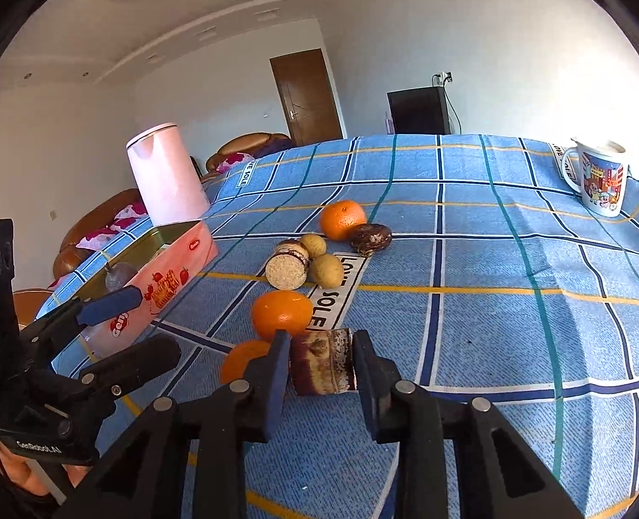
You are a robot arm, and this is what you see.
Q: Which object, pixel (x=502, y=213) or pixel (x=494, y=437), has more distance to the camera? Reply in plain English.
A: Of pixel (x=502, y=213) and pixel (x=494, y=437), the more remote from the camera is pixel (x=502, y=213).
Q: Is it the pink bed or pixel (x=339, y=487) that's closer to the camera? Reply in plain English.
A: I can't answer that: there isn't a pink bed in the photo.
Q: Find the dark wrinkled fruit. Give the pixel, then the depth in meters.
A: (x=371, y=239), 0.21 m
Q: Depth check: is pixel (x=332, y=135) in front of pixel (x=512, y=360) from the camera's point of view?
A: No
